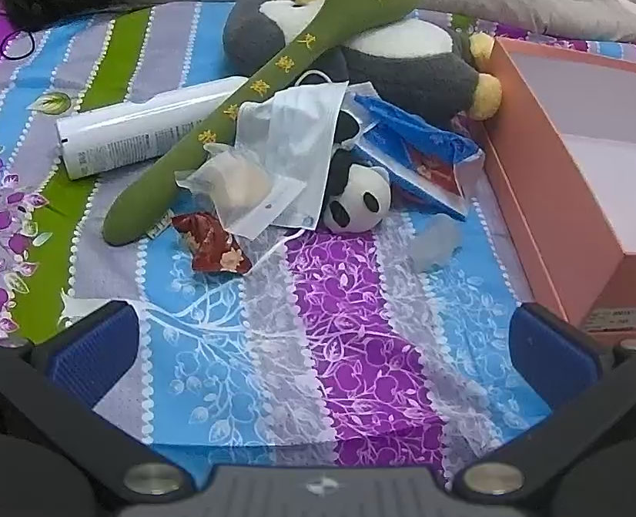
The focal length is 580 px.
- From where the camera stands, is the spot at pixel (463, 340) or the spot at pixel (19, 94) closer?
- the spot at pixel (463, 340)
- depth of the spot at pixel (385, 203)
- 494 mm
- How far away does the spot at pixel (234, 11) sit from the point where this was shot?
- 616 mm
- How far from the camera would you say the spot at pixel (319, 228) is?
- 509 mm
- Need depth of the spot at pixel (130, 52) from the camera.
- 654 mm
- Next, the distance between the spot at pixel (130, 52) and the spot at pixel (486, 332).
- 524 mm
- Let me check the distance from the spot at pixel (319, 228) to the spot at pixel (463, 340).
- 160 mm
